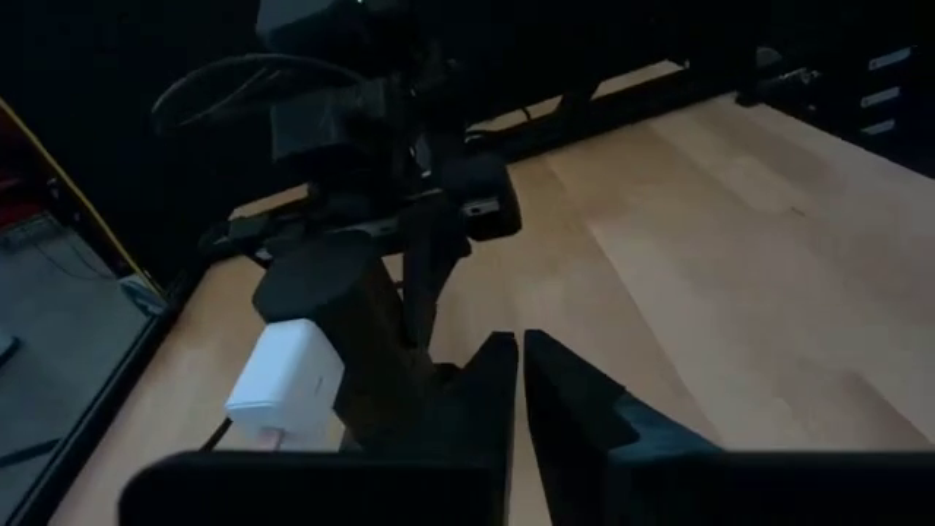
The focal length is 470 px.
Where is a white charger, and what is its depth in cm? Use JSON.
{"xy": [285, 383], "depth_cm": 19.0}
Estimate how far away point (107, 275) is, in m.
3.002
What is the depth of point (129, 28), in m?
0.994
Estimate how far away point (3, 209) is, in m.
3.264
